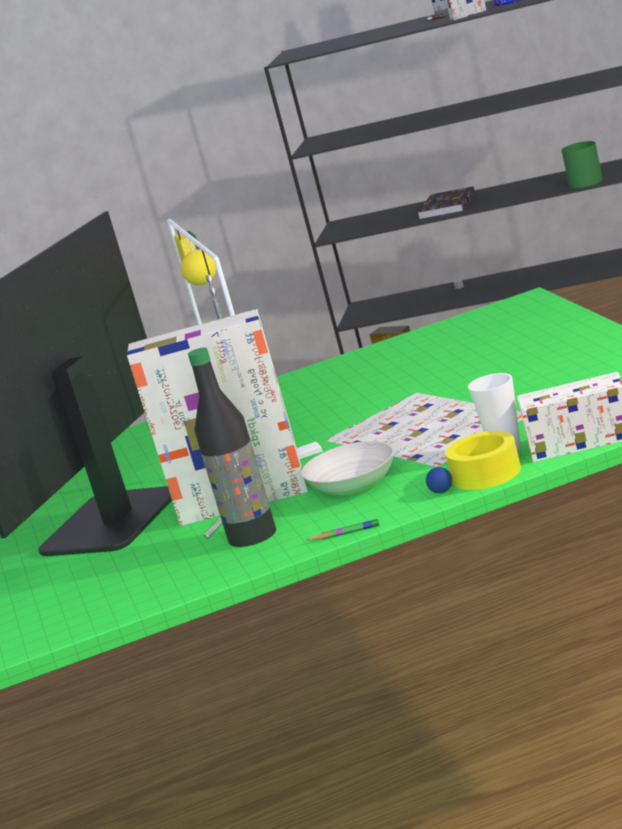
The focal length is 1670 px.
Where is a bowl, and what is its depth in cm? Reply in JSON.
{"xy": [349, 468], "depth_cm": 263.8}
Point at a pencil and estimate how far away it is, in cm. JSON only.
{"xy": [346, 530], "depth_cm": 242.6}
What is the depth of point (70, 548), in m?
2.634
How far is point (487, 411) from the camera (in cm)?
252.8
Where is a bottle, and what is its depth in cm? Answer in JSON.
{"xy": [229, 460], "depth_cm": 243.8}
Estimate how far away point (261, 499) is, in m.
2.476
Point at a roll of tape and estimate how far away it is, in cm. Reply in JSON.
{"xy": [483, 460], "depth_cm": 244.1}
